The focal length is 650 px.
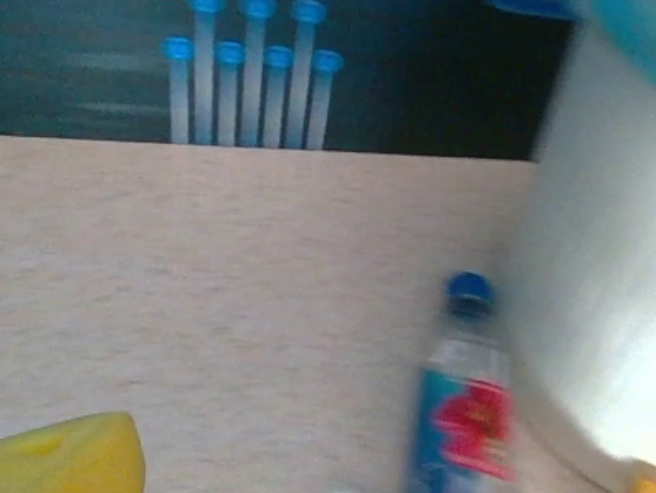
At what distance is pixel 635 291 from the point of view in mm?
285

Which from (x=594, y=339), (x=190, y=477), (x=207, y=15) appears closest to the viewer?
(x=594, y=339)

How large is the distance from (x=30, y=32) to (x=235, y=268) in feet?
0.72

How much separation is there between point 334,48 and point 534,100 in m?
0.18

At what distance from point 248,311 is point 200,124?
18.2cm

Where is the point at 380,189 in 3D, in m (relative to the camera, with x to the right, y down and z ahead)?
(0.044, -0.047, 0.529)

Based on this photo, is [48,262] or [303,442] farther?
[48,262]

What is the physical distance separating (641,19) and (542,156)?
0.400 feet

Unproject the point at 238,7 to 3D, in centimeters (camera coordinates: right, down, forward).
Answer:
(-6.4, -17.2, 46.2)

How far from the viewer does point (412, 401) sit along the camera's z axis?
39.0 cm

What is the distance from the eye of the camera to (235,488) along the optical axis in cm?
34.2

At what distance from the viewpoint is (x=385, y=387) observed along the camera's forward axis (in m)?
0.40

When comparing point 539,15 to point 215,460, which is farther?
point 539,15

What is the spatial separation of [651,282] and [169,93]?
1.235 feet

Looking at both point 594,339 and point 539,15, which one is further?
point 539,15

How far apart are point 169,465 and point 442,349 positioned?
0.511 ft

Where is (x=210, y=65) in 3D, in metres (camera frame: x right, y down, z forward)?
(-0.088, -0.137, 0.492)

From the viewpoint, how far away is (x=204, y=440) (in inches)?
14.11

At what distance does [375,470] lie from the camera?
35.7 cm

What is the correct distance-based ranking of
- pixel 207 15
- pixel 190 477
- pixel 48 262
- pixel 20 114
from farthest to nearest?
pixel 20 114 → pixel 207 15 → pixel 48 262 → pixel 190 477

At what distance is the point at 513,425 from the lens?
15.21 inches

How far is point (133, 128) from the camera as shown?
1.720 ft

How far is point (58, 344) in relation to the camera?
39.0 cm
